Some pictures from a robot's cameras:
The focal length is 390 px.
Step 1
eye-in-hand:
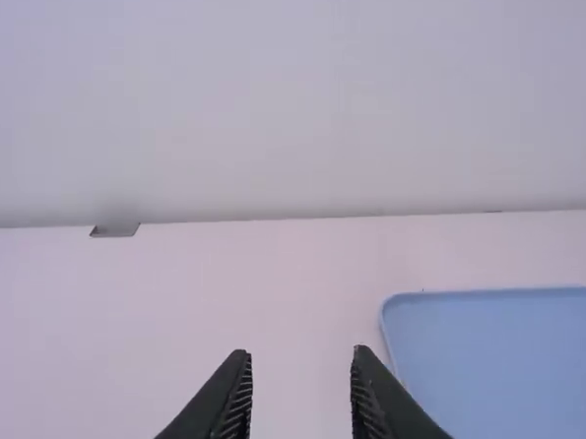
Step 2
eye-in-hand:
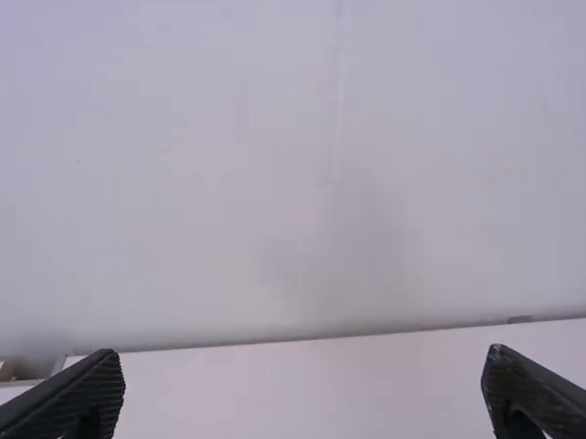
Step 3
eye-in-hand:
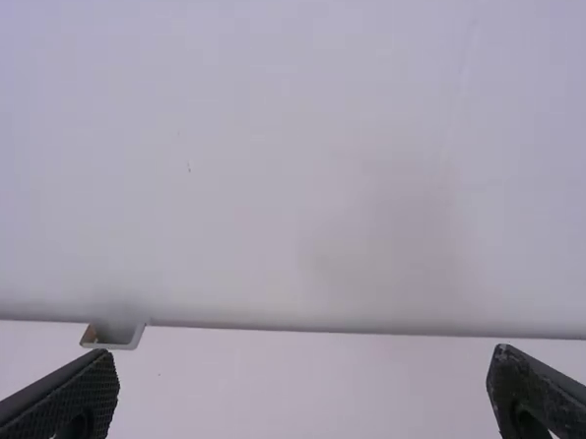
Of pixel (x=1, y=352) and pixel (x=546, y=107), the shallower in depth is pixel (x=546, y=107).
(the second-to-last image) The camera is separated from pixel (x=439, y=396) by 391 mm.
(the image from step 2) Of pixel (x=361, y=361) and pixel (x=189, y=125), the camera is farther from pixel (x=361, y=361).
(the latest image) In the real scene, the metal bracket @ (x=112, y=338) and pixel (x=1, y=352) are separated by 110 mm, point to point.
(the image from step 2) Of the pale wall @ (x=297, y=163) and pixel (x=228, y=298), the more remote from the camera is pixel (x=228, y=298).
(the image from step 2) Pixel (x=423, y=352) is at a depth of 433 mm.
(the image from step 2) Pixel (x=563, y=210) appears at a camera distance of 380 mm.
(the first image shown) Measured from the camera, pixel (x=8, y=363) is 377 mm away.
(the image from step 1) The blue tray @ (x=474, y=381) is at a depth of 349 mm.
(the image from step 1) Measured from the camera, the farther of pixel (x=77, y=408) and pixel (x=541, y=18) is pixel (x=541, y=18).
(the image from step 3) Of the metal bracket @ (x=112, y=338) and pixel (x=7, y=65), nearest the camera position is pixel (x=7, y=65).
